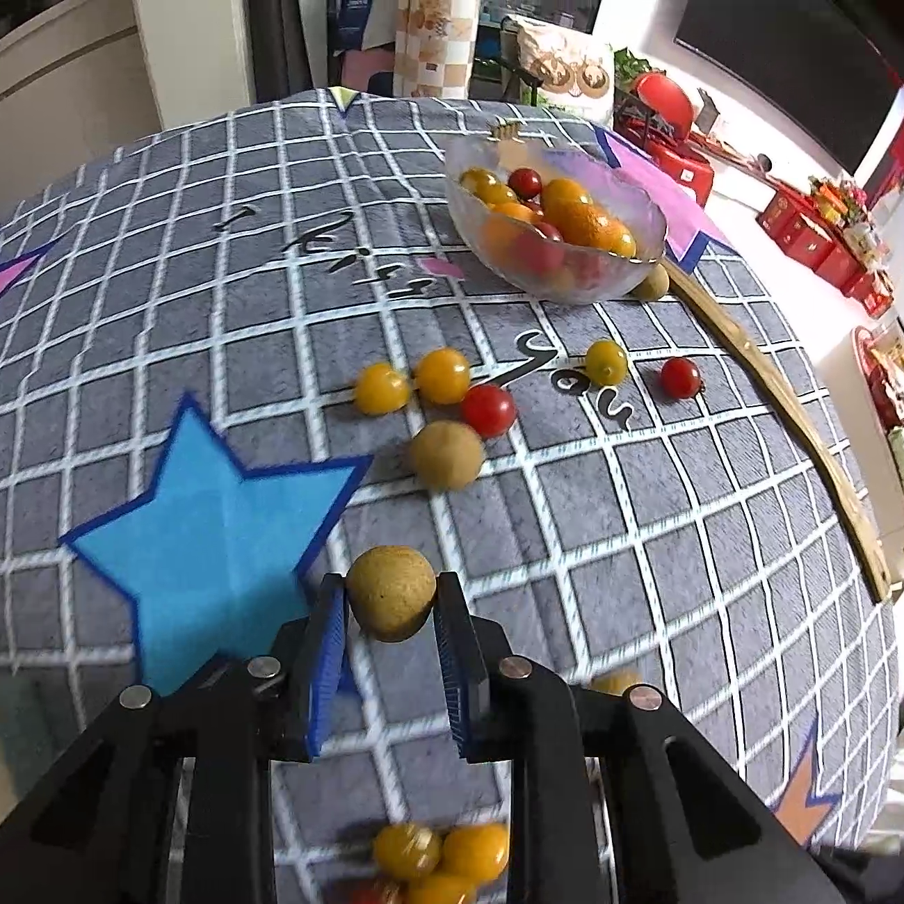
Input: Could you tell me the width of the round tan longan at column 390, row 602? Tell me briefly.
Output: Looks like 0.9 in.
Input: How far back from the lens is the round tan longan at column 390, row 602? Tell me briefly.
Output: Somewhere near 4.2 in.
